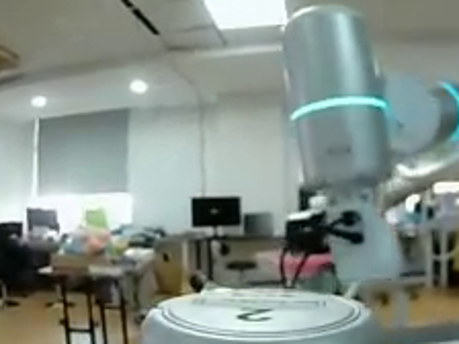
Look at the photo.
> How far should the jaws open to grab the grey cylinder near [335, 84]?
[A] 4.6 cm [B] 9.5 cm
[B]
